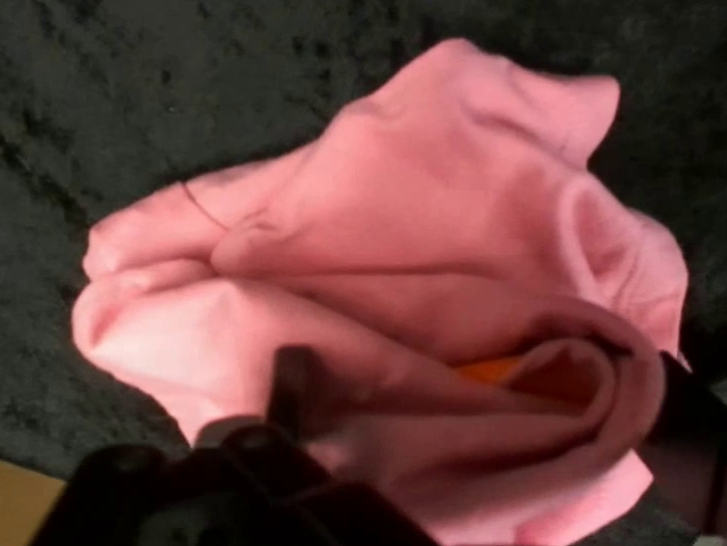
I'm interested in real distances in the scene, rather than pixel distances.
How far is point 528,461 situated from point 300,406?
0.05 meters

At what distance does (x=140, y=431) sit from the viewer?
0.28 m

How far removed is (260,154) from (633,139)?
0.345ft

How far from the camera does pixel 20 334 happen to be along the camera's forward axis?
0.26 metres

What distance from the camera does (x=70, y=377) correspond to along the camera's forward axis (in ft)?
0.88

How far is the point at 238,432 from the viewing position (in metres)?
0.12

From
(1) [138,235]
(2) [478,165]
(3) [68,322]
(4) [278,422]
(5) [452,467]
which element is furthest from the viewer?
(3) [68,322]

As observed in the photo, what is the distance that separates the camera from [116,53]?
206 mm

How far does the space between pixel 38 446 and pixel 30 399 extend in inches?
0.96

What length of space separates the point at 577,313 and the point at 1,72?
17.3 cm

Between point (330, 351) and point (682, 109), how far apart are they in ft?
0.38

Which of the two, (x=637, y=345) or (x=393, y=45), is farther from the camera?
(x=393, y=45)

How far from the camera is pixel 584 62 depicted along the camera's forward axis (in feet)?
0.64

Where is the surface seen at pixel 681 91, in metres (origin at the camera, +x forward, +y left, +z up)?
(0.198, -0.084, 0.048)

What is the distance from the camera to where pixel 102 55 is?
0.677ft

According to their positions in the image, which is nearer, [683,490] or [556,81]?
[683,490]

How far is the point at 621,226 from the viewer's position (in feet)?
0.60

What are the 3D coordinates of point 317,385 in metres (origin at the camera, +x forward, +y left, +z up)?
(0.166, 0.011, -0.026)

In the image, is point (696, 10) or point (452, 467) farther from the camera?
point (696, 10)

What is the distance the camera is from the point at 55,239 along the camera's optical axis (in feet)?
0.78

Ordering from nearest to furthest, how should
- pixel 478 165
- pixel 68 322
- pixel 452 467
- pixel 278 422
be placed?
pixel 278 422, pixel 452 467, pixel 478 165, pixel 68 322

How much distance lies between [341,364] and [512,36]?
0.10 meters

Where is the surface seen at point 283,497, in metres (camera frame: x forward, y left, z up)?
(0.102, 0.011, -0.031)
